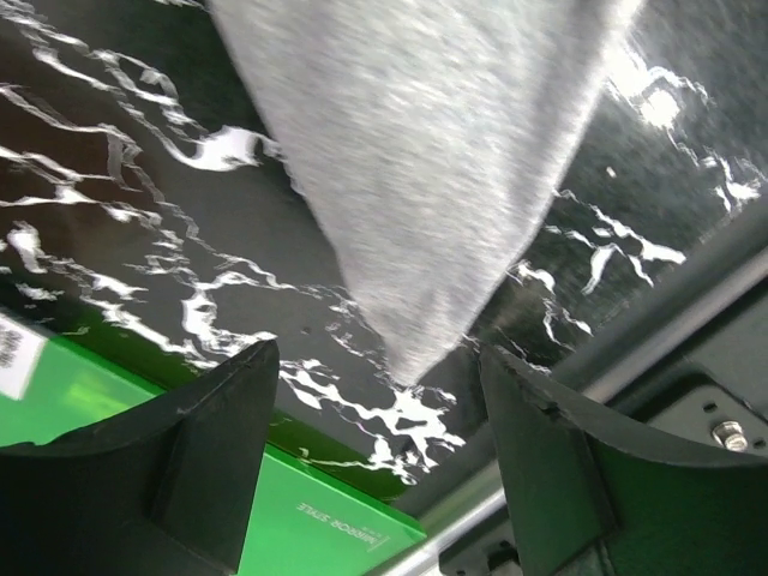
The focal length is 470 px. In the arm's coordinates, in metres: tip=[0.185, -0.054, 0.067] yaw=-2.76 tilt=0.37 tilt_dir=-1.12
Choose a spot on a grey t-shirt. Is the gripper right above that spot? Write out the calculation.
Grey t-shirt: pixel (425, 119)
Going straight down, the gripper lands at: (384, 286)
Error right in the image ≈ 0.013 m
Error up in the image ≈ 0.065 m
Image right, in the arm's axes = (cos(yaw), sin(yaw)) = (cos(-2.76), sin(-2.76)) = (-0.928, -0.372)
Image up, in the arm's axes = (-sin(yaw), cos(yaw)) = (0.372, -0.928)
Move = error right × image right + error up × image up = 0.013 × (-0.928, -0.372) + 0.065 × (0.372, -0.928) = (0.012, -0.065) m
Target = tip + move = (0.185, -0.054) + (0.012, -0.065) = (0.197, -0.119) m
Distance to move = √(0.012² + (-0.065)²) = 0.066 m
Lined up (within 0.02 m)? 0.066 ≥ 0.02, so no
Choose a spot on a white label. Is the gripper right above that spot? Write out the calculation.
White label: pixel (22, 345)
Going straight down, the gripper lands at: (384, 286)
Error right in the image ≈ -0.165 m
Error up in the image ≈ -0.035 m
Image right, in the arm's axes = (cos(yaw), sin(yaw)) = (cos(-2.76), sin(-2.76)) = (-0.928, -0.372)
Image up, in the arm's axes = (-sin(yaw), cos(yaw)) = (0.372, -0.928)
Move = error right × image right + error up × image up = -0.165 × (-0.928, -0.372) + (-0.035) × (0.372, -0.928) = (0.140, 0.094) m
Target = tip + move = (0.185, -0.054) + (0.140, 0.094) = (0.325, 0.040) m
Distance to move = √(0.140² + 0.094²) = 0.169 m
Lined up (within 0.02 m)? 0.169 ≥ 0.02, so no
